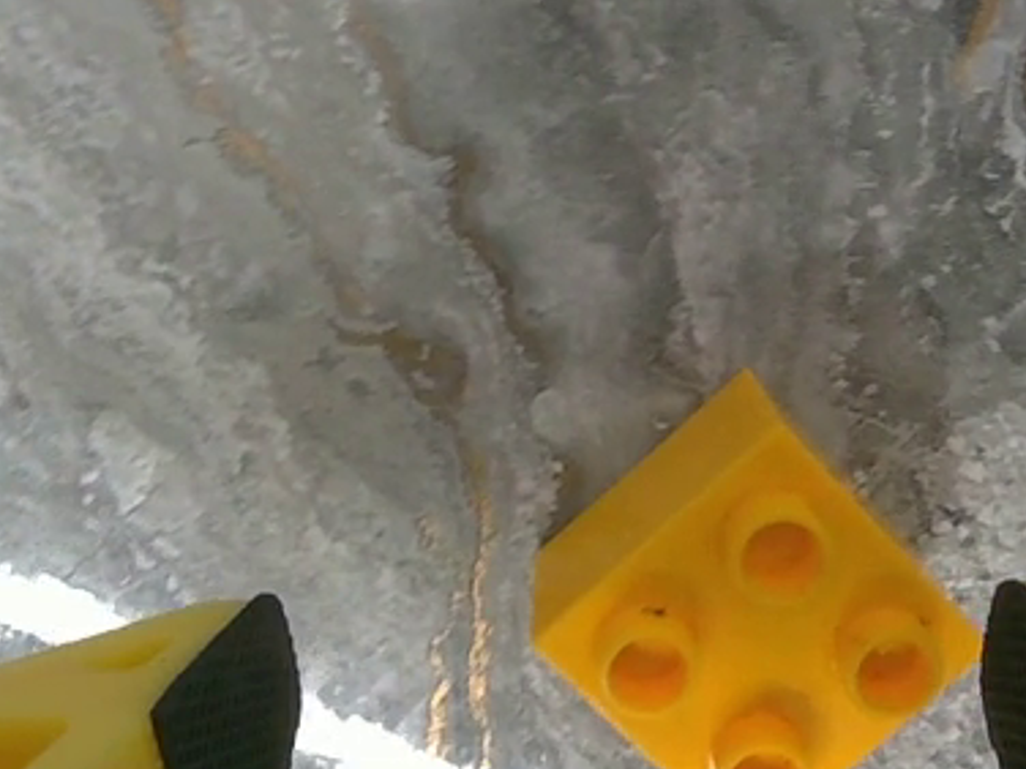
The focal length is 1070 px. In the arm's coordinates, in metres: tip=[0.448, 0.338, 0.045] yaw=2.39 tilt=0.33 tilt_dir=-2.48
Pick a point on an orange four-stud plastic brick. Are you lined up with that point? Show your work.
Orange four-stud plastic brick: pixel (746, 642)
Where the gripper would land: (632, 603)
Gap right in the picture ≈ 0.011 m
Gap up in the picture ≈ -0.003 m
Picture right, in the arm's axes = (cos(yaw), sin(yaw)) = (cos(2.39), sin(2.39)) = (-0.731, 0.683)
Picture up, in the arm's axes = (-sin(yaw), cos(yaw)) = (-0.683, -0.731)
Move = gap right * picture right + gap up * picture up = 0.011 * (-0.731, 0.683) + (-0.003) * (-0.683, -0.731) = (-0.006, 0.010) m
Goal = tip + move = (0.448, 0.338) + (-0.006, 0.010) = (0.442, 0.348) m
Distance to move = sqrt((-0.006)^2 + 0.010^2) = 0.012 m
Lined up (within 0.02 m)? 0.012 < 0.02, so yes
